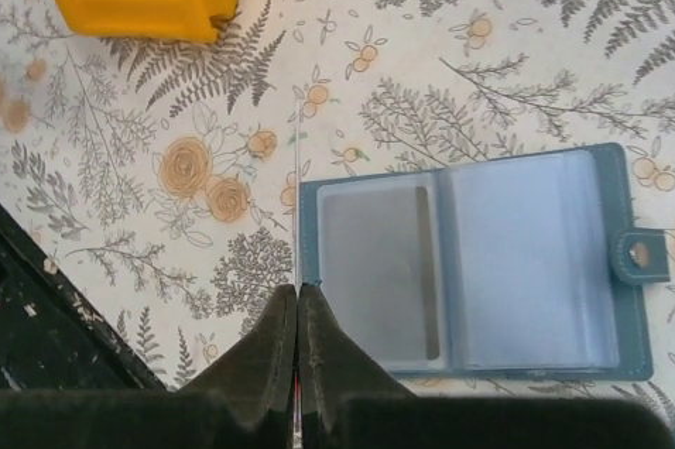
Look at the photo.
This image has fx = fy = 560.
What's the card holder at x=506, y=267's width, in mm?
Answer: 98 mm.
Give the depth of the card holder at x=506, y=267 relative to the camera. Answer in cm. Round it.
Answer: 25 cm.
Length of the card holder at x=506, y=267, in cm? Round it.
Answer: 16 cm.
